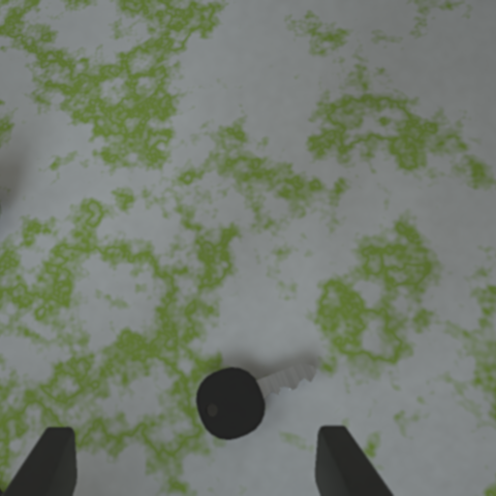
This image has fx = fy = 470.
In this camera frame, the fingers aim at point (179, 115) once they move up.
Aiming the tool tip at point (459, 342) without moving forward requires 84 millimeters to the right and 17 millimeters up.
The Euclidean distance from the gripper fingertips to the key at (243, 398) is 33 millimeters.
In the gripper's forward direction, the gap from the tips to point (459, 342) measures 29 millimeters.
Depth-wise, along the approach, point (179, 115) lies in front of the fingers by 94 millimeters.
